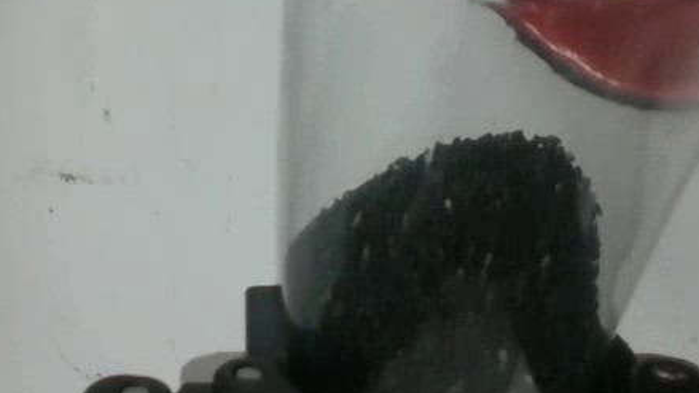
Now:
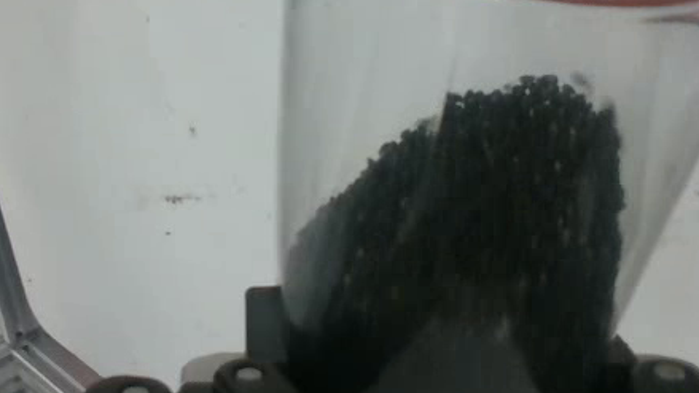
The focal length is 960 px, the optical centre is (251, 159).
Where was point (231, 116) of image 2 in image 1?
[150, 109]
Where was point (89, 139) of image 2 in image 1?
[1, 100]
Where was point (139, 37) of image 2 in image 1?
[82, 11]
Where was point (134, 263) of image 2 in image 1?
[7, 234]
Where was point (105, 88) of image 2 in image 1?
[33, 53]
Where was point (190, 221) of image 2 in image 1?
[77, 204]
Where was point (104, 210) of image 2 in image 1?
out of view
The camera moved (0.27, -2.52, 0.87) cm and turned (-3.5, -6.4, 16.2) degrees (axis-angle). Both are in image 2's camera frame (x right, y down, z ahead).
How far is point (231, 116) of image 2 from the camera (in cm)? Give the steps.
Match in image 1: (150, 109)
Lens distortion: small
Corrected for the turn = (150, 109) rotated by (3.5, 6.4, -16.2) degrees = (238, 66)
Parallax in y = 66 - 116 = -50 px
Pixels from centre = 66 - 159 = -93 px
Depth = (focal length * move down - pixels from centre * move ahead) / parallax = (960 * (-2.52) - (-93) * 0.87) / (-50) = (-2419.2 - (-80.91)) / (-50) = -2338.29 / (-50) = 46.8 cm
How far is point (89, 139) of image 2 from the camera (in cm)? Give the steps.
Match in image 1: (1, 100)
Lens distortion: small
Corrected for the turn = (1, 100) rotated by (3.5, 6.4, -16.2) degrees = (96, 100)
Parallax in y = 100 - 139 = -39 px
Pixels from centre = 100 - 159 = -59 px
Depth = (focal length * move down - pixels from centre * move ahead) / parallax = (960 * (-2.52) - (-59) * 0.87) / (-39) = (-2419.2 - (-51.33)) / (-39) = -2367.87 / (-39) = 60.7 cm
